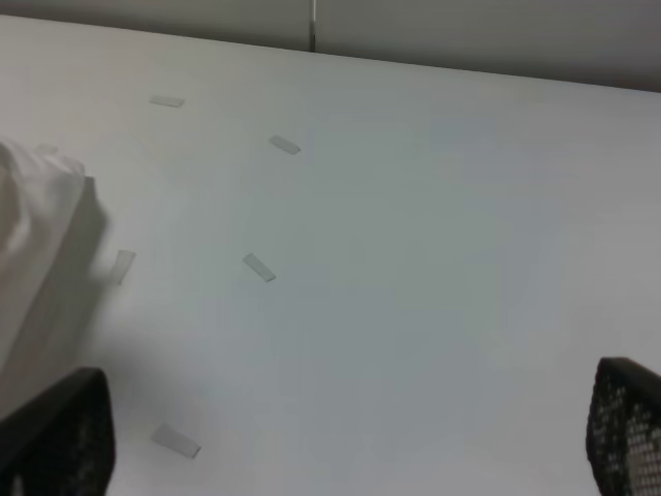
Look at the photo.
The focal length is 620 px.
Find the depth of pixel (486, 229). I need it in cm. Round it.
48 centimetres
Looking at this photo, what's the depth of pixel (164, 186)? I need it in cm. Round it.
50 centimetres
Does pixel (76, 75) fall at a range of less than 26 centimetres from the camera?
No
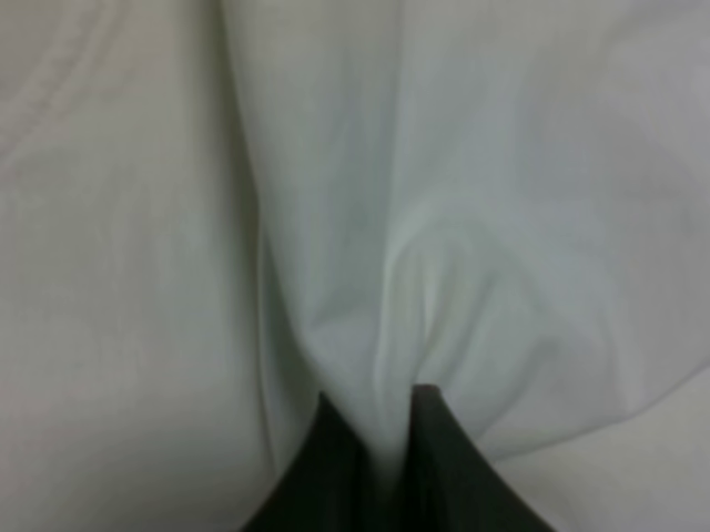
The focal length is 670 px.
Find the depth of pixel (485, 514). I need it in cm. Round it.
8 centimetres
Looking at this photo, what's the depth of pixel (269, 509)? I need it in cm. Round it.
8 centimetres
Does pixel (422, 464) fall at a range of less than 14 centimetres from the camera?
Yes
